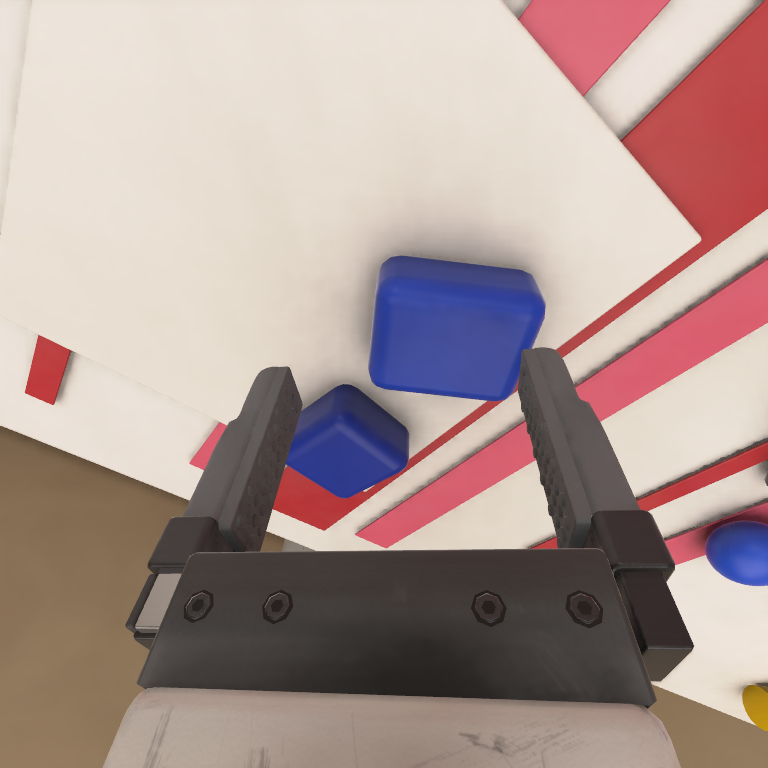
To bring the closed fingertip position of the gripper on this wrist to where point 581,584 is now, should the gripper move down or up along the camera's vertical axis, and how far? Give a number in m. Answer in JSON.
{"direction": "down", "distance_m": 0.031}

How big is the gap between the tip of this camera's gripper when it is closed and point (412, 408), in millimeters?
76

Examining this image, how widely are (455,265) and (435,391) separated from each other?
48 millimetres

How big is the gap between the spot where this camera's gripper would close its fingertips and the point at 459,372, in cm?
3.5

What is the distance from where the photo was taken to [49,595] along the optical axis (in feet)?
4.054

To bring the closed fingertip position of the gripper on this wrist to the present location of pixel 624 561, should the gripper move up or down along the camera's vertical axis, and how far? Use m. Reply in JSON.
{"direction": "down", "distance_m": 0.032}

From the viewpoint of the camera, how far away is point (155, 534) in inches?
59.25

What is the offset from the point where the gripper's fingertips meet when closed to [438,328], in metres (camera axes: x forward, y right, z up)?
(0.015, 0.013, 0.017)

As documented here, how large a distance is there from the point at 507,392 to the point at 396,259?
0.066m

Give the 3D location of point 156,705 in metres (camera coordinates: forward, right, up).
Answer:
(0.056, -0.030, -0.043)

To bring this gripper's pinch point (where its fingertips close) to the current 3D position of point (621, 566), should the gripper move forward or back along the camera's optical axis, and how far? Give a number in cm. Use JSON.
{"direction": "back", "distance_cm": 6.0}

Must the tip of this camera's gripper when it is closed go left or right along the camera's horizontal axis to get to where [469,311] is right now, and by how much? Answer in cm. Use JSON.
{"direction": "right", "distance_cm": 2.2}

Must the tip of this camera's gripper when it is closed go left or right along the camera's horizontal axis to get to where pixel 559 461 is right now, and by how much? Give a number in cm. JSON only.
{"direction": "right", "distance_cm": 3.1}

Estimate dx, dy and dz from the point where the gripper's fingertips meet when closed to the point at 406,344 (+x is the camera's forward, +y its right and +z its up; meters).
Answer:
(0.020, 0.002, 0.012)

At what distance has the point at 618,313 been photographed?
0.167 m

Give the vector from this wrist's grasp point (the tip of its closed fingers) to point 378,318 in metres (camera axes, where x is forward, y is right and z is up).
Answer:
(0.017, -0.008, 0.021)

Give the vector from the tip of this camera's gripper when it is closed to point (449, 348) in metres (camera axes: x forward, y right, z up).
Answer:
(0.020, 0.017, 0.011)

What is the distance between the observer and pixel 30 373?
0.678 ft

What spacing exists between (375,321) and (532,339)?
0.183ft

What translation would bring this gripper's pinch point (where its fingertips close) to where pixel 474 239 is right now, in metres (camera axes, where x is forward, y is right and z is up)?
(0.018, 0.026, 0.049)
